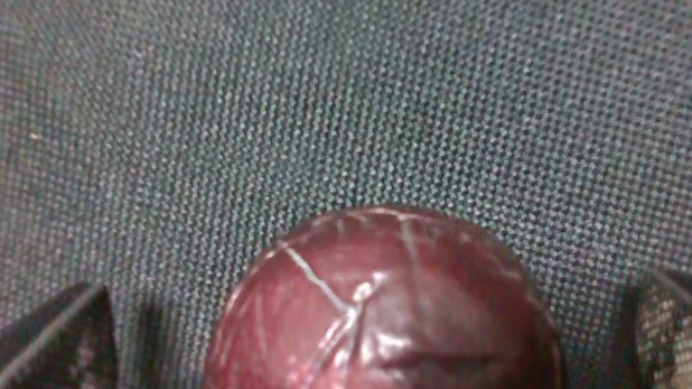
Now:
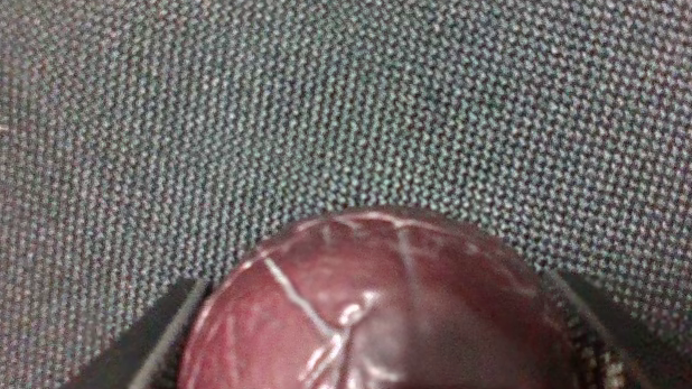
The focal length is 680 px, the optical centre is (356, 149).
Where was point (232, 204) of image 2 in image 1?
[241, 205]
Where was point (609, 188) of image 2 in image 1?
[577, 191]
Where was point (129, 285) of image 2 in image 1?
[148, 277]
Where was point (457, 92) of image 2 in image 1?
[441, 106]
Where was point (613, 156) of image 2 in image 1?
[579, 162]
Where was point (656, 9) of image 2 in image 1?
[613, 34]
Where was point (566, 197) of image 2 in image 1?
[538, 199]
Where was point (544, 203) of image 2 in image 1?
[520, 204]
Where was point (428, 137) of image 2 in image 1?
[416, 145]
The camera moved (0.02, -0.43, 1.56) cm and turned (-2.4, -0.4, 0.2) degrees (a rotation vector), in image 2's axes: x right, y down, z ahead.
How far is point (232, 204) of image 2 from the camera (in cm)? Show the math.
In image 1: (241, 205)
Lens distortion: small
Corrected for the turn = (241, 205) rotated by (2.4, 0.4, -0.2) degrees = (246, 177)
Parallax in y = 177 − 204 = -27 px
Pixels from centre = 177 − 149 = 28 px
Depth = (focal length × move down − pixels from centre × move ahead) / parallax = (680 × (-0.43) − 28 × 1.56) / (-27) = (-292.4 − 43.68) / (-27) = -336.08 / (-27) = 12.4 cm
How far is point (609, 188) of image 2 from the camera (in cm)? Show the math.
In image 1: (577, 191)
Lens distortion: small
Corrected for the turn = (577, 191) rotated by (2.4, 0.4, -0.2) degrees = (582, 162)
Parallax in x = 582 − 609 = -27 px
Pixels from centre = 582 − 356 = 226 px
Depth = (focal length × move right − pixels from centre × move ahead) / parallax = (680 × 0.02 − 226 × 1.56) / (-27) = (13.6 − 352.56) / (-27) = -338.96 / (-27) = 12.6 cm
